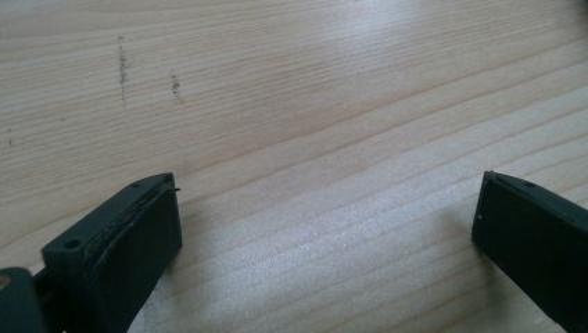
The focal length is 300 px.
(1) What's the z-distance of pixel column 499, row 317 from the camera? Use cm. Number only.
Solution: 8.5
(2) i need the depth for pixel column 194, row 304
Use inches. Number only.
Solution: 3.5
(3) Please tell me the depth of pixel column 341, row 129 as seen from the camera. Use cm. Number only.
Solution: 11.4
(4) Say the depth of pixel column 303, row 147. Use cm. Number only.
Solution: 11.1
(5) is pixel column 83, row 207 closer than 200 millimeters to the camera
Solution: Yes.
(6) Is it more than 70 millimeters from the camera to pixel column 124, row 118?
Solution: Yes.
